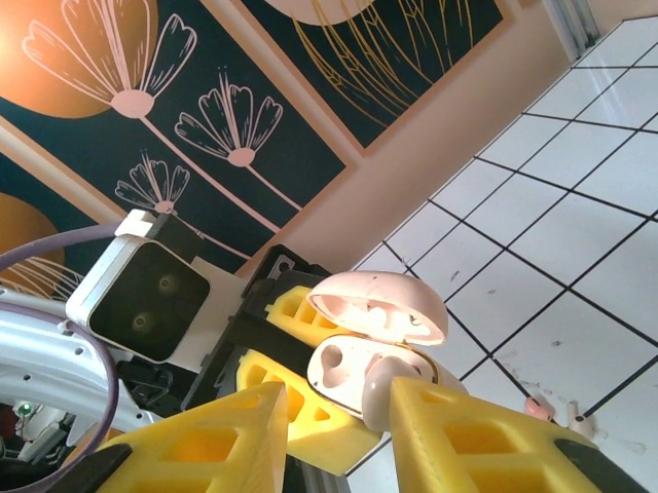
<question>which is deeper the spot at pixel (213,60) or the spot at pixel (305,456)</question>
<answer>The spot at pixel (213,60)</answer>
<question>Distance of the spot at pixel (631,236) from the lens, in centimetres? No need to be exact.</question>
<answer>38 cm</answer>
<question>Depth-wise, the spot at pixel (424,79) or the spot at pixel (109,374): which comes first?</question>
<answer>The spot at pixel (109,374)</answer>
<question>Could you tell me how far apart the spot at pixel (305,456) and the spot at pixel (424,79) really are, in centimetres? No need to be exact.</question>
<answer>66 cm</answer>
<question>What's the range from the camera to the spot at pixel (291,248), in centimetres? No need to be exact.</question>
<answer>73 cm</answer>
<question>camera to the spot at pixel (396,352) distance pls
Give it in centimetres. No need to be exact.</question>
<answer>12 cm</answer>
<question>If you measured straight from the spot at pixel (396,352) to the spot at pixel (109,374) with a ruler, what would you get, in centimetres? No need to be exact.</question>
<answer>26 cm</answer>
